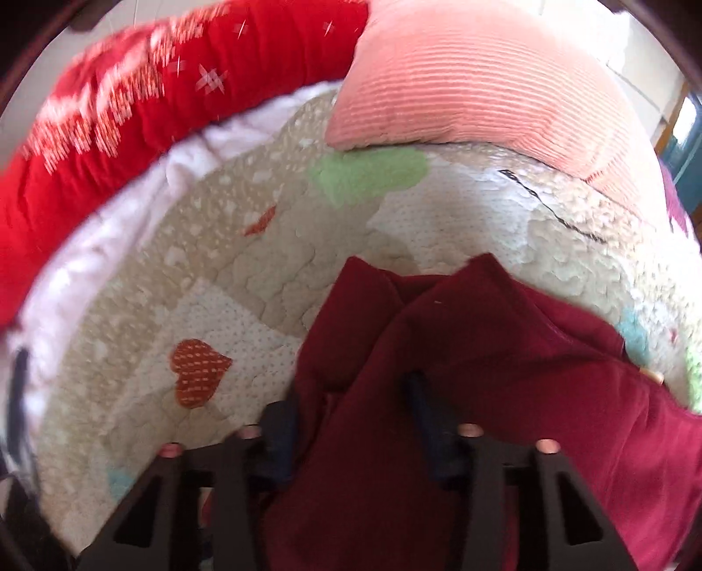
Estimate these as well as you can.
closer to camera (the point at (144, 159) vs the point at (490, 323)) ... point at (490, 323)
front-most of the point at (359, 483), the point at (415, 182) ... point at (359, 483)
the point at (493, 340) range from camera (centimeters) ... 11.7
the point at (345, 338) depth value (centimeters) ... 12.1
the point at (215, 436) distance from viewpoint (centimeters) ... 12.2
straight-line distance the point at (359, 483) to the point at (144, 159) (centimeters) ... 37.4
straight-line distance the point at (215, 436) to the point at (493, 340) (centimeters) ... 15.1
